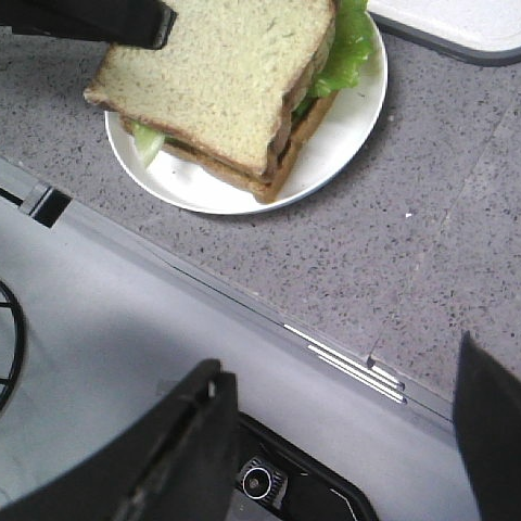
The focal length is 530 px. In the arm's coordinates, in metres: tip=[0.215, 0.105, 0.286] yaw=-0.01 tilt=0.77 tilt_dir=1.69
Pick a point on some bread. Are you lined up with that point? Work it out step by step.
Bread: at (238, 64)
Spot straight below the gripper: (413, 468)
Offset right in the image ≈ -0.065 m
Offset up in the image ≈ 0.185 m
Image right, in the arm's axes = (cos(yaw), sin(yaw)) = (cos(-0.01), sin(-0.01)) = (1.000, -0.010)
Image up, in the arm's axes = (-sin(yaw), cos(yaw)) = (0.010, 1.000)
Move = offset right · image right + offset up · image up = -0.065 · (1.000, -0.010) + 0.185 · (0.010, 1.000) = (-0.063, 0.186) m
New position = tip + move = (0.215, 0.105) + (-0.063, 0.186) = (0.152, 0.291) m
Length of the move = √((-0.063)² + 0.186²) = 0.196 m
Lined up (within 0.02 m)? 0.196 ≥ 0.02, so no
